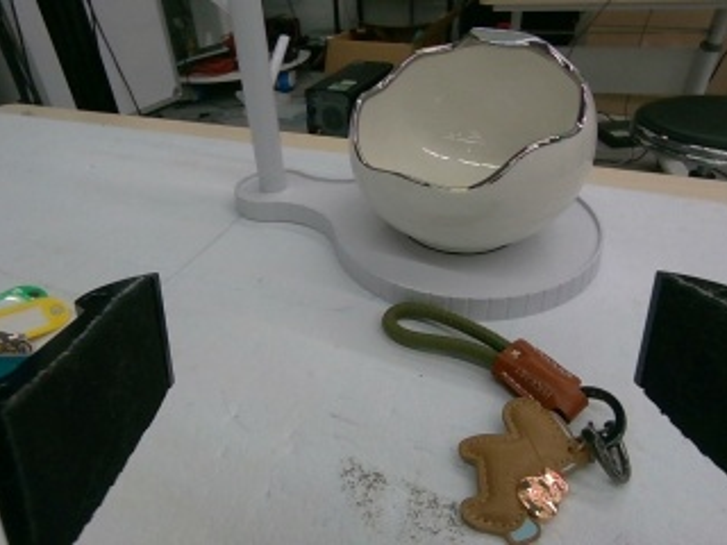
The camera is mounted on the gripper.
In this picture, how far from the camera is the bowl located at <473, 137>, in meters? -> approximately 0.327 meters
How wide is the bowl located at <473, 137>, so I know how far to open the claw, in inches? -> approximately 5.0 inches
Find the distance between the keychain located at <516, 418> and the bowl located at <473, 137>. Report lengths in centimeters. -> approximately 19.6 centimeters
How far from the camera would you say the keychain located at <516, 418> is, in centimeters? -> approximately 20.0 centimeters
